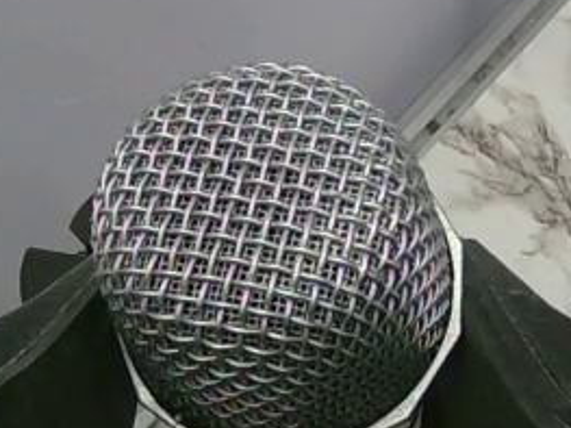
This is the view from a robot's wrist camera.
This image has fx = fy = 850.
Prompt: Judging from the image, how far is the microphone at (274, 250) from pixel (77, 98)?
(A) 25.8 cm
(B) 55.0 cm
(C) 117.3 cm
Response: (A)

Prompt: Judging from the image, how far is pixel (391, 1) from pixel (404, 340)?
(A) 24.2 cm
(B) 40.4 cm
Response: (B)

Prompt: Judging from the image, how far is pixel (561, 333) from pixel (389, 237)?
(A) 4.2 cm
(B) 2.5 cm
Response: (B)

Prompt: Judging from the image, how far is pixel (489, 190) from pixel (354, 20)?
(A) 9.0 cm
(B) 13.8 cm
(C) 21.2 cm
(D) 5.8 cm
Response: (B)

